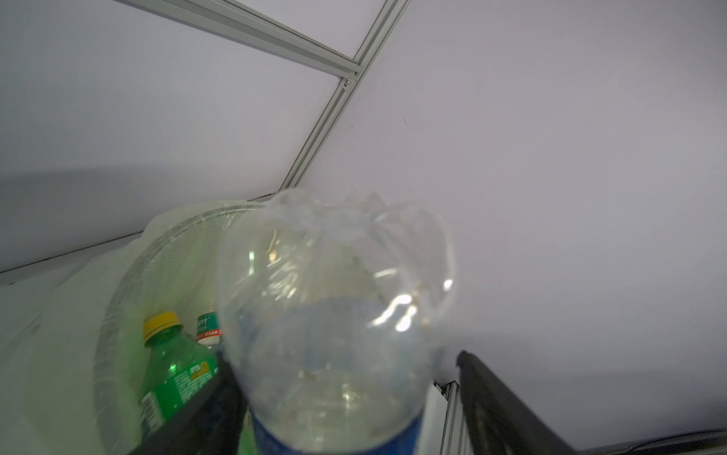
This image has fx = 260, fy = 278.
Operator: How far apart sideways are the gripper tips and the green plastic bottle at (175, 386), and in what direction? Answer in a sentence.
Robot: Measured sideways from the fingers, the position of the green plastic bottle at (175, 386) is 0.172 meters left.
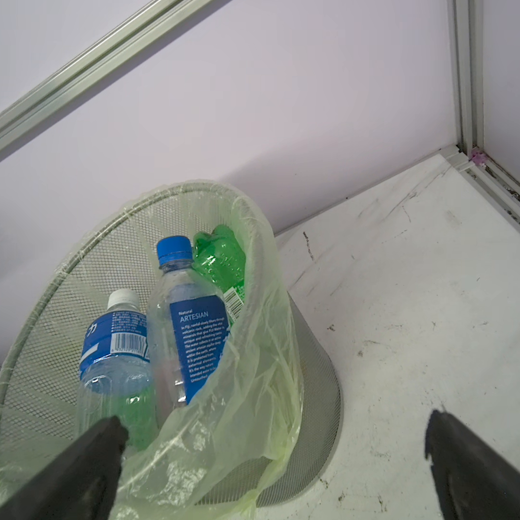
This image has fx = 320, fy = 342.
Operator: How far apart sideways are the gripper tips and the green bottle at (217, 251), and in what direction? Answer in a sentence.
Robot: Measured sideways from the fingers, the position of the green bottle at (217, 251) is 0.056 meters left.
